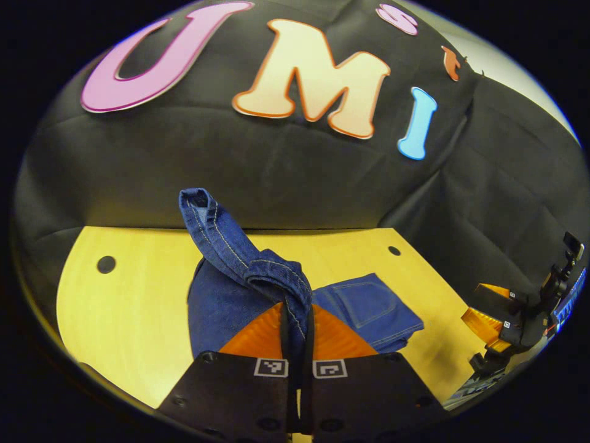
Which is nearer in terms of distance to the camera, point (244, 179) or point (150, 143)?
point (150, 143)

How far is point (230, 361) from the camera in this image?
0.188ft

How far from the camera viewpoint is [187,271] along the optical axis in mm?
362

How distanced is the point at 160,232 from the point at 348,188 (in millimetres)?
532

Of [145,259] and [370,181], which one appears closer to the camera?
[145,259]

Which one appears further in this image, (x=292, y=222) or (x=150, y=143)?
(x=292, y=222)

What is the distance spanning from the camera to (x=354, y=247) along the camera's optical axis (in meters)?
0.596

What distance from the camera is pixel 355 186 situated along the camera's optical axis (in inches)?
21.27

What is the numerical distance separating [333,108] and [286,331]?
0.446 m

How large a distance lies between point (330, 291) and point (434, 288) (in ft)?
1.359

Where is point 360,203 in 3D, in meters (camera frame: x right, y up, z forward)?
(0.210, 0.065, 0.605)

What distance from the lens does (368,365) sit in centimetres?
5.4

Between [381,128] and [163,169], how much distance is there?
53.1cm

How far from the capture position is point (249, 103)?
292mm

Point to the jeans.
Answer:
[253, 258]

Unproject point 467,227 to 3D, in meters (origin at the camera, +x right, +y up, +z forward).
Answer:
(0.855, -0.031, 0.699)

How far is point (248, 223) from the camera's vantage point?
1.631 feet

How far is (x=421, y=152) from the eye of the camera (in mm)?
548
